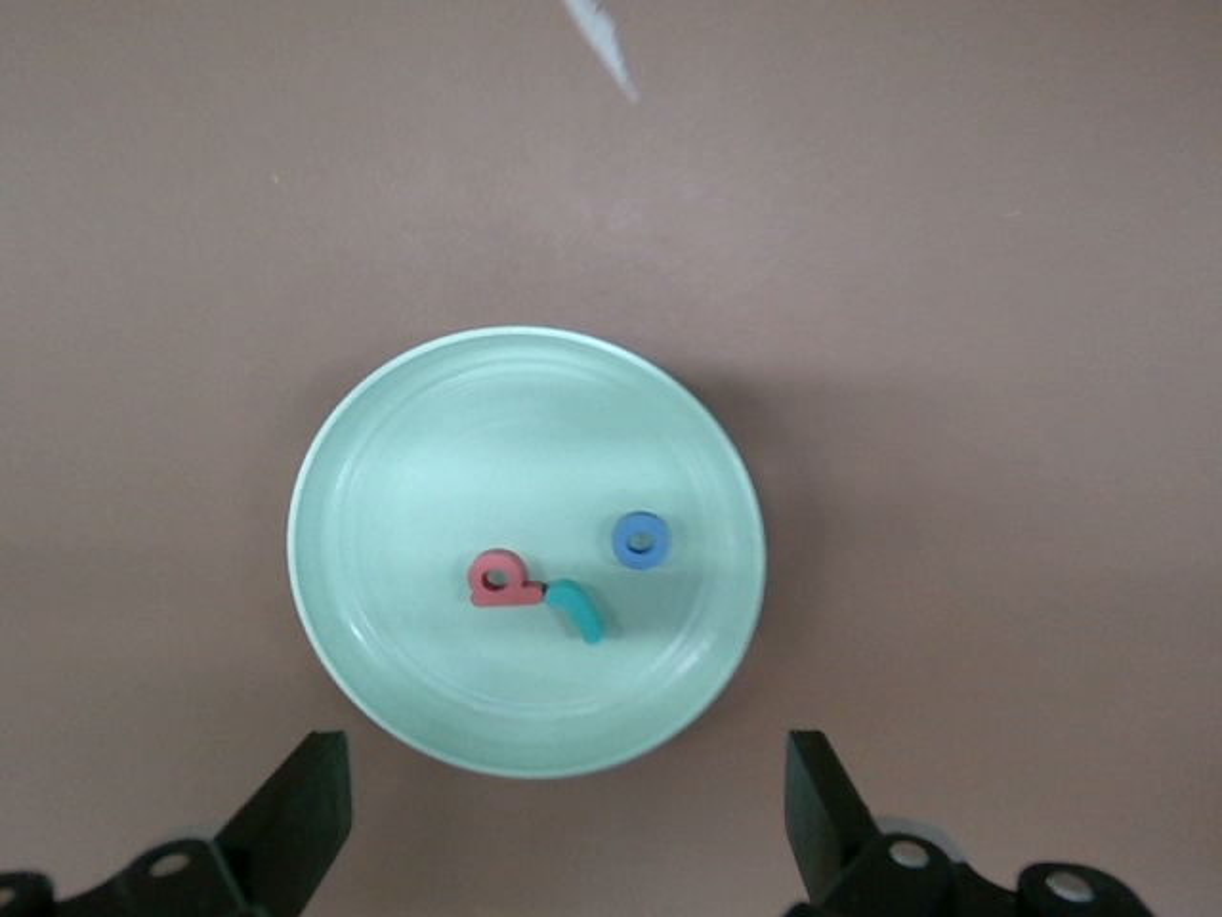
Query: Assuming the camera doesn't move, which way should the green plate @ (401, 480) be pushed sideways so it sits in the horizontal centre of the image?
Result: Right.
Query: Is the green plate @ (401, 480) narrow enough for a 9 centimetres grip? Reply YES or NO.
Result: NO.
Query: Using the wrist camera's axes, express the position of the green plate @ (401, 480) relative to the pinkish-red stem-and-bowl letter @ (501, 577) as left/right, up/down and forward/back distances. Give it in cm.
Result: 4.1 centimetres left, 4.4 centimetres up, 1.2 centimetres back.
